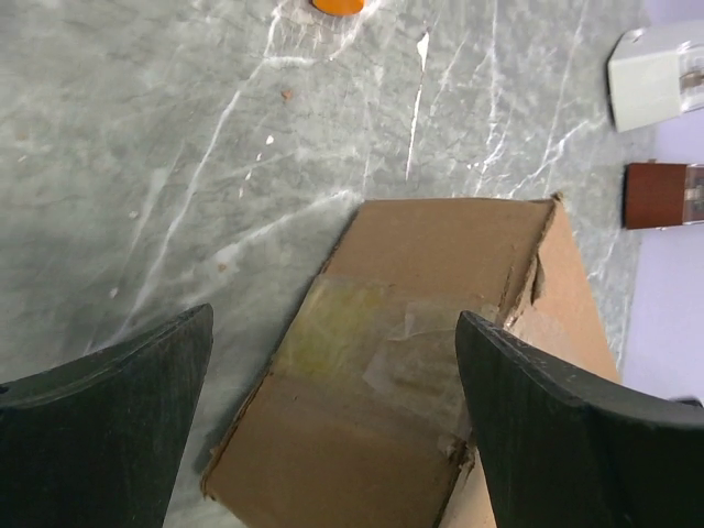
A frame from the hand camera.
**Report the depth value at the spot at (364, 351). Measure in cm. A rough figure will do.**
18 cm

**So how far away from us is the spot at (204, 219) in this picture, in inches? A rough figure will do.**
7 in

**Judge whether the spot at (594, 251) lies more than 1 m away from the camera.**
No

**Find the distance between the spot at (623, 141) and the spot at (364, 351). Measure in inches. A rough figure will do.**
22 in

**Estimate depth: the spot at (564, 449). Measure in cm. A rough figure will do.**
7 cm

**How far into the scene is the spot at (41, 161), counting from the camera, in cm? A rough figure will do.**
14 cm

